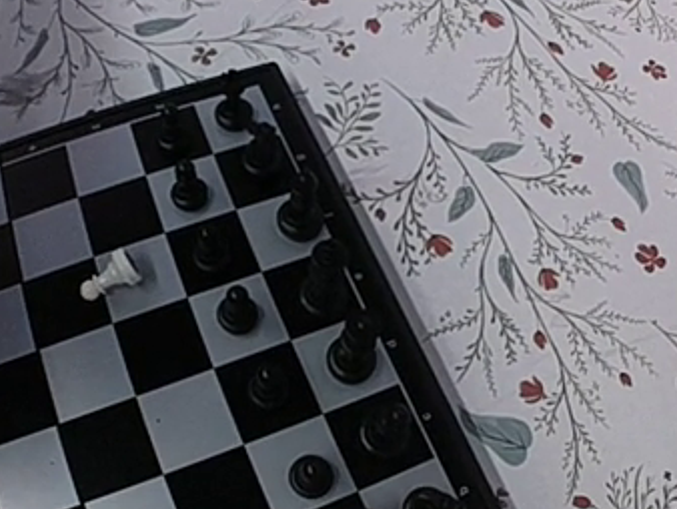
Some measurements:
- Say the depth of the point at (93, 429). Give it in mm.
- 235 mm
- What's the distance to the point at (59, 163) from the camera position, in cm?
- 29 cm
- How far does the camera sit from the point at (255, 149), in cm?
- 29 cm
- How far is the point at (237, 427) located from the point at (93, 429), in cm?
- 5 cm
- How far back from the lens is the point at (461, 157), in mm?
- 332 mm
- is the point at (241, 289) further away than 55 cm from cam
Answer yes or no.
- No
